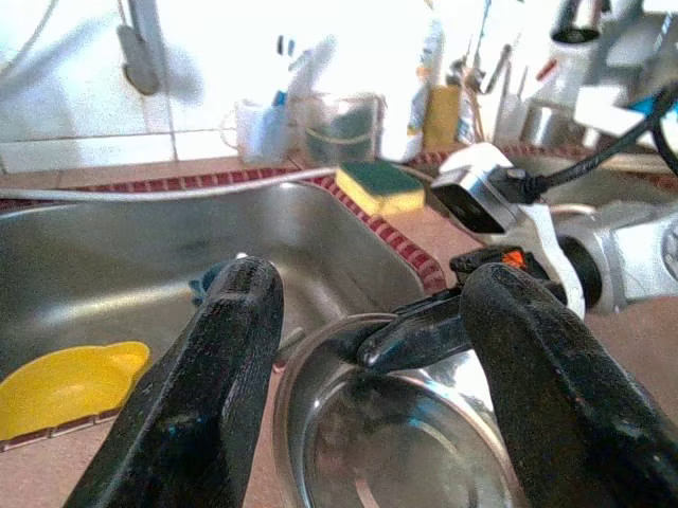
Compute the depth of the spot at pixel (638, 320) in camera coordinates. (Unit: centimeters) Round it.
33 centimetres
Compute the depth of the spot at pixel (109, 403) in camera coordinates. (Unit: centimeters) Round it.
37 centimetres
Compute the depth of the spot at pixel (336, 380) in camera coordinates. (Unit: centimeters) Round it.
22 centimetres
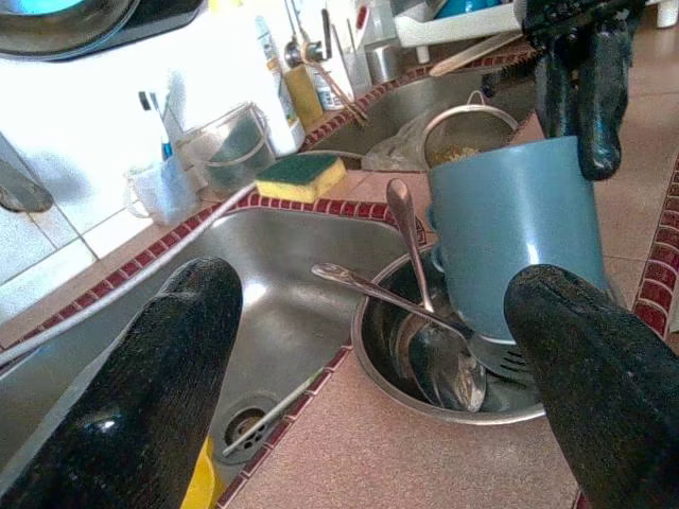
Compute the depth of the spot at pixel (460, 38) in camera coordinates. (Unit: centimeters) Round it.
78 centimetres
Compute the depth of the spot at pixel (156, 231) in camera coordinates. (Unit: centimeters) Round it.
56 centimetres
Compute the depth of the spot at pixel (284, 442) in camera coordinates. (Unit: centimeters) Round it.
24 centimetres
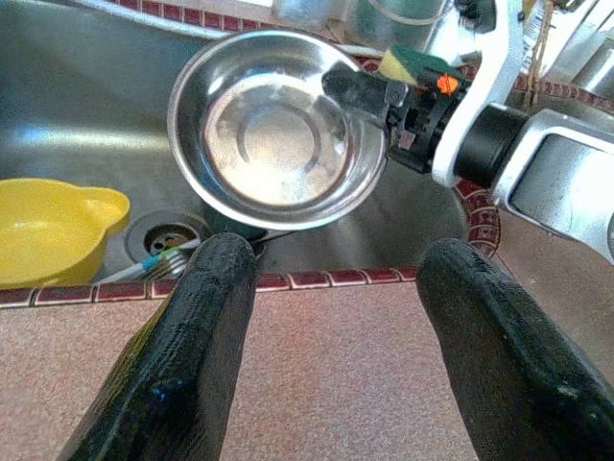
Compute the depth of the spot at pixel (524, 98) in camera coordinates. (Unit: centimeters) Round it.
57 centimetres
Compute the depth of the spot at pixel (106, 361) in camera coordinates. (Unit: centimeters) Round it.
13 centimetres
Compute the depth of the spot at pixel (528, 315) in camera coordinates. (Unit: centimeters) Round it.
7 centimetres
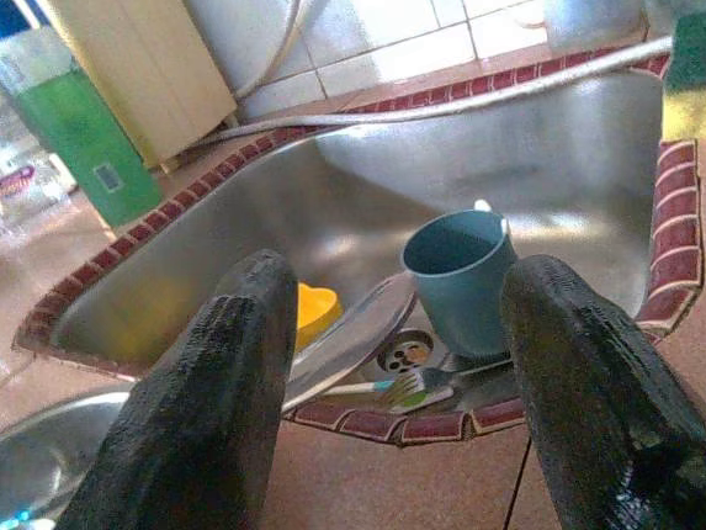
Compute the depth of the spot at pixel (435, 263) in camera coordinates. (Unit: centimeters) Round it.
39 centimetres
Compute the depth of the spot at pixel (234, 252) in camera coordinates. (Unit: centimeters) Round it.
51 centimetres
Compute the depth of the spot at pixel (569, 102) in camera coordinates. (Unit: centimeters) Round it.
36 centimetres
